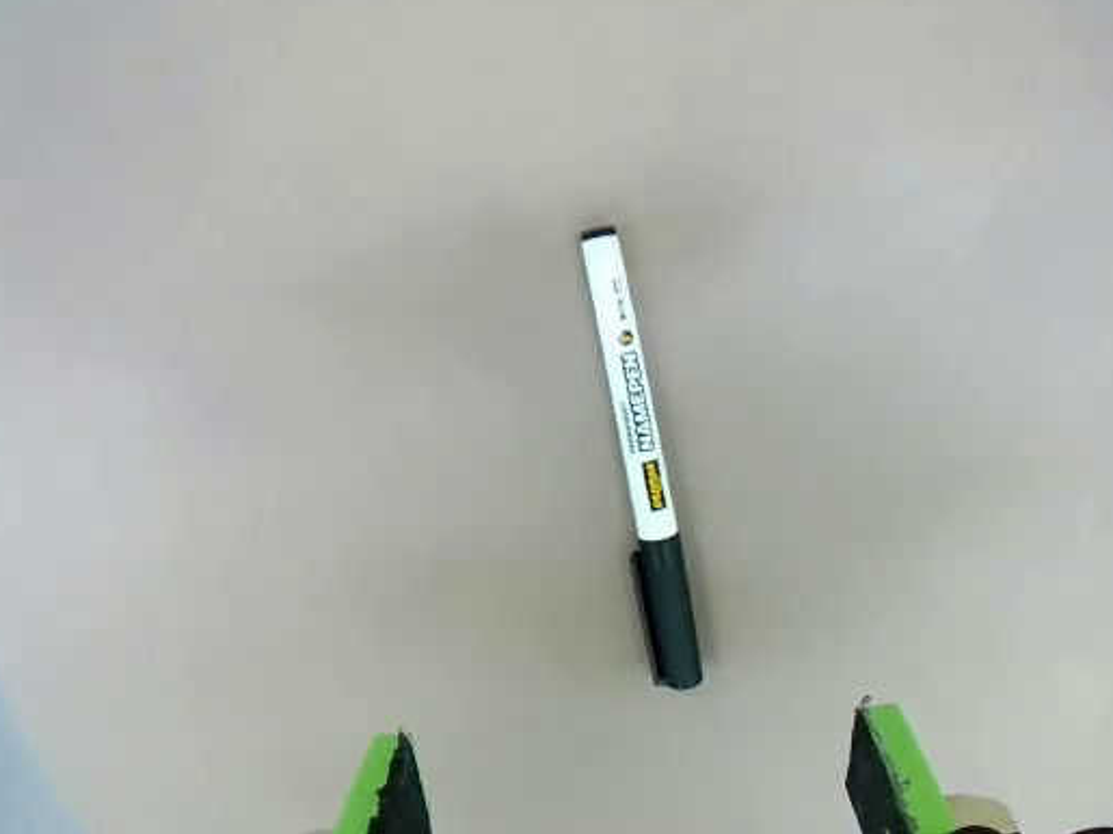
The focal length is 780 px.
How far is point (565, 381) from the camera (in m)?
0.22
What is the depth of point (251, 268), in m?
0.21
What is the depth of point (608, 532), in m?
0.23
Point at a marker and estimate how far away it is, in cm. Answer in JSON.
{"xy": [638, 446], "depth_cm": 21.8}
